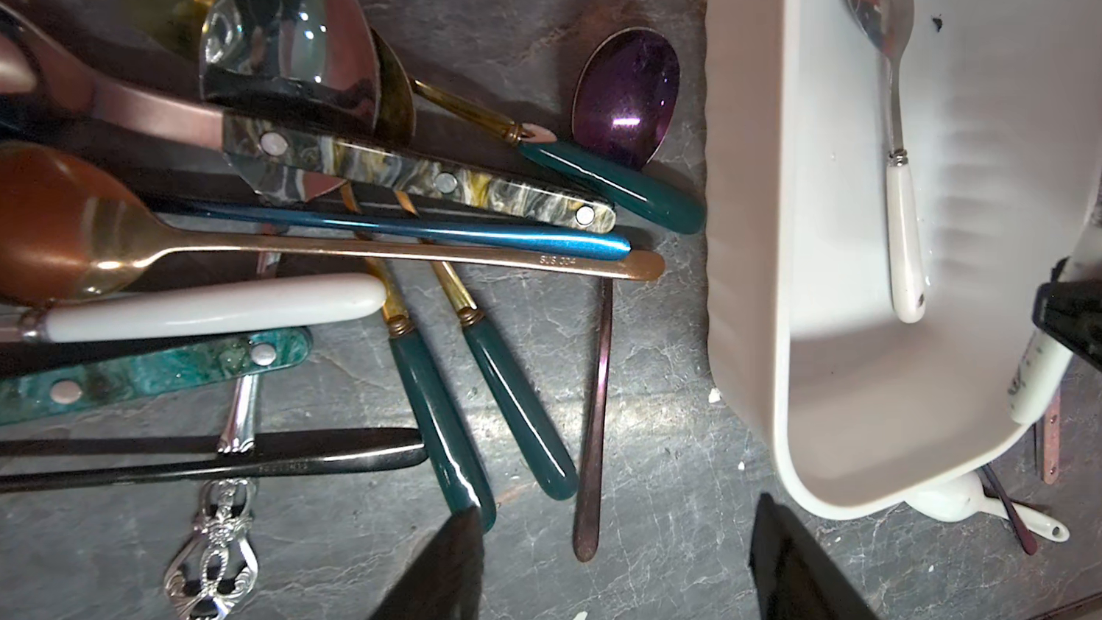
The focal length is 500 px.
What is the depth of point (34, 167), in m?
0.122
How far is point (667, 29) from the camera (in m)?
0.192
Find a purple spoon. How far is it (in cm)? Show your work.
Location: (628, 87)
Edge pixels: (581, 76), (673, 111)
Size in the image = √((673 - 581)² + (111 - 76)²) = 98 px
Actual size ≈ 3.4 cm
Distance = focal length × actual size / size in the image = 500 × 3.4 / 98 = 17.3 cm
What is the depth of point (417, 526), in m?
0.192
